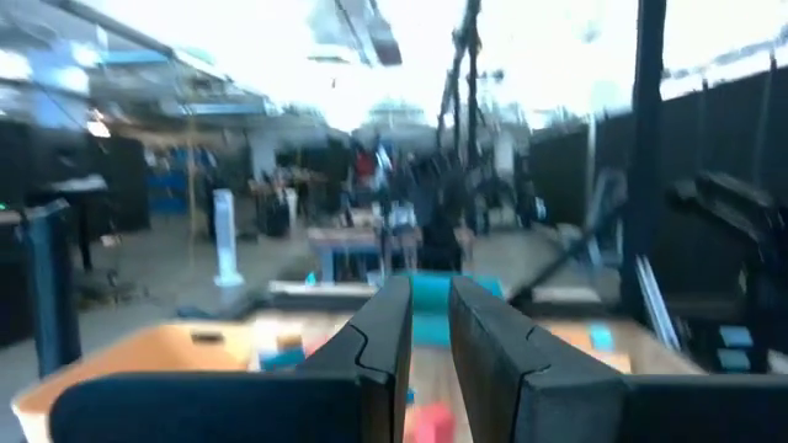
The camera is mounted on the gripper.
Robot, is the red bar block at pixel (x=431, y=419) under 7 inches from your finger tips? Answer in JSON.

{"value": false}

